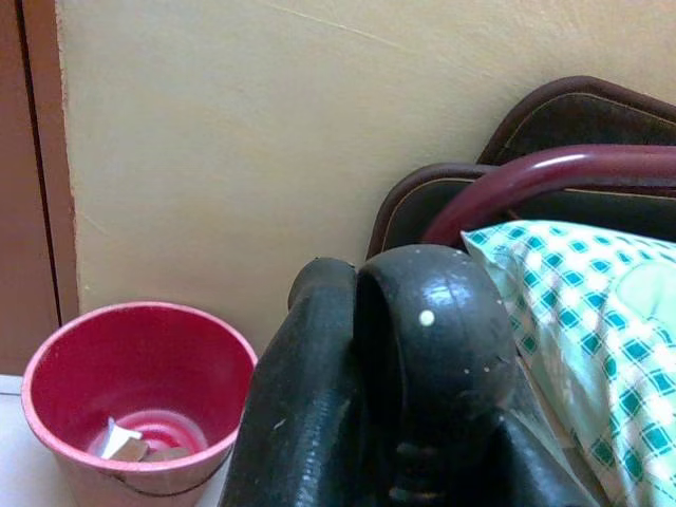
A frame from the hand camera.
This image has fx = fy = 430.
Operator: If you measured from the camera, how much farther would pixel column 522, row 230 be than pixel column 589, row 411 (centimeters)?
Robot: about 12.7 cm
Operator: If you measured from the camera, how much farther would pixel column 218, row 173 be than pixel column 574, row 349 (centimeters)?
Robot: about 20.2 cm
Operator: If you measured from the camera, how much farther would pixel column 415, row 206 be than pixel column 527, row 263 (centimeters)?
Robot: about 12.3 cm
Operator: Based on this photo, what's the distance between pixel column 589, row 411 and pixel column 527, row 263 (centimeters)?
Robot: about 14.9 cm
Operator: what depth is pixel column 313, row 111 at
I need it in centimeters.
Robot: about 52.3 cm
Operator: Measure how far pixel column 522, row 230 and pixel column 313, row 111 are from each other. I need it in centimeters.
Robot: about 27.8 cm
